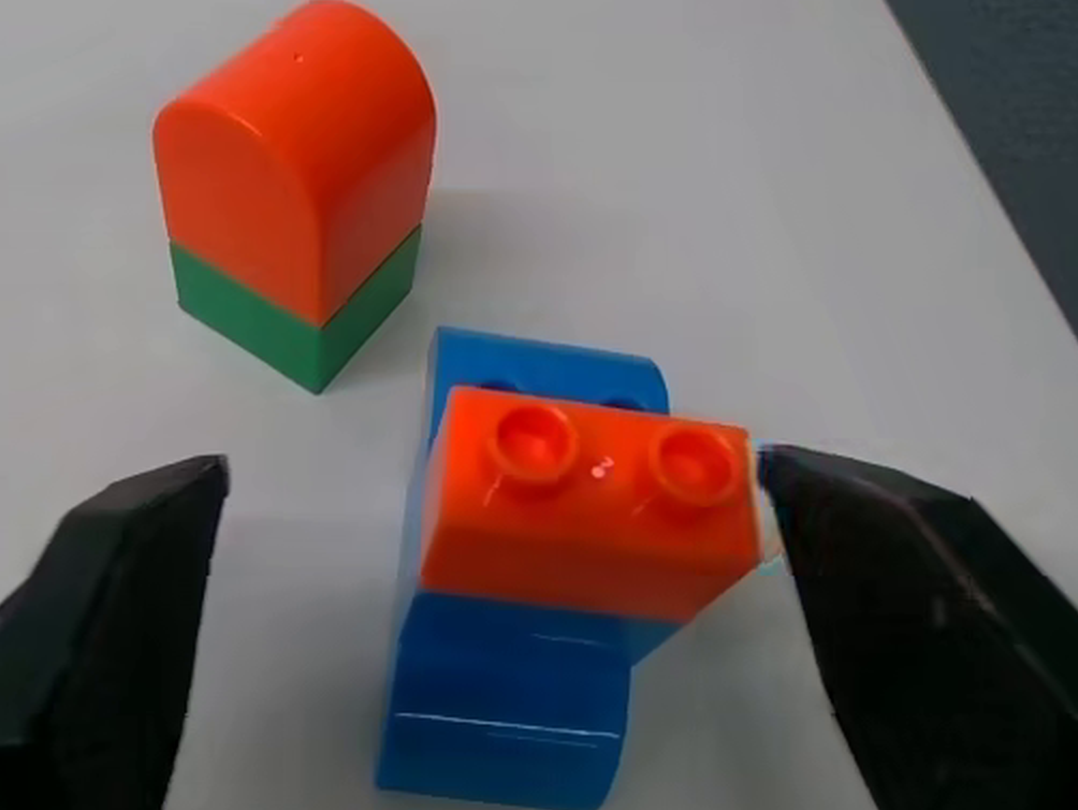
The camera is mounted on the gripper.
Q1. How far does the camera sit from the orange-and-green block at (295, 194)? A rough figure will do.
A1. About 12 centimetres.

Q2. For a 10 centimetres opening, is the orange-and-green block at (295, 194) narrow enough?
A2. Yes.

